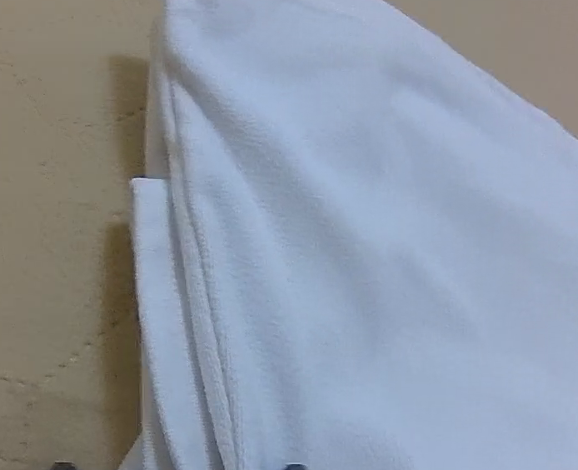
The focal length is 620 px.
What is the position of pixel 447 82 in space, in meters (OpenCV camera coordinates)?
(0.065, -0.062, 0.240)

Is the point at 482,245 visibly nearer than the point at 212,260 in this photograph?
No

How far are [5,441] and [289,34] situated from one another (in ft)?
0.497

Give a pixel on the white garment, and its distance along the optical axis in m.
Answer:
[411,275], 0.194 m

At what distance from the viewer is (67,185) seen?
19.1 centimetres

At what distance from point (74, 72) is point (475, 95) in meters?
0.161

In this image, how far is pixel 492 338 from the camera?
0.208m

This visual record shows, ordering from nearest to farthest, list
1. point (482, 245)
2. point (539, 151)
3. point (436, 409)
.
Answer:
point (436, 409)
point (482, 245)
point (539, 151)

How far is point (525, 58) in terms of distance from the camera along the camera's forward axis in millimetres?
405

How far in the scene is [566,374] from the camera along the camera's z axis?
0.725 ft

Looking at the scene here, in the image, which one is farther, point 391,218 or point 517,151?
point 517,151

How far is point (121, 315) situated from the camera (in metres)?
0.174

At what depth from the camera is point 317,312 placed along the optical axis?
0.559ft

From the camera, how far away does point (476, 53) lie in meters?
0.369

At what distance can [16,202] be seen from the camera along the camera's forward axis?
17.9 centimetres

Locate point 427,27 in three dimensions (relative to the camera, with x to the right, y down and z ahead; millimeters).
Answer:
(87, -127, 359)

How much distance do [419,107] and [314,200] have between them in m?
0.075

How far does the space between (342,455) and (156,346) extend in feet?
0.191
